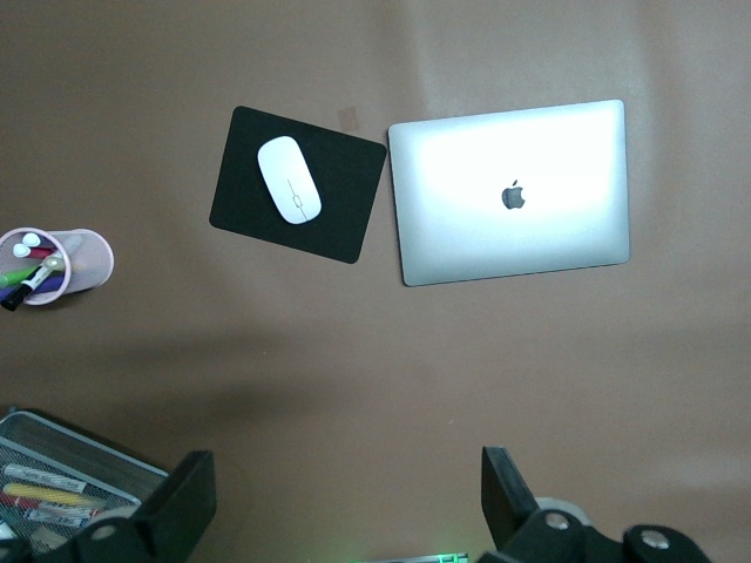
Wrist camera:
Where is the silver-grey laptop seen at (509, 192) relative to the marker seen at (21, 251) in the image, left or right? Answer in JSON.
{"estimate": "right"}
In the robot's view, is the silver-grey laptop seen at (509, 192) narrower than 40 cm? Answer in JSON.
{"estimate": true}
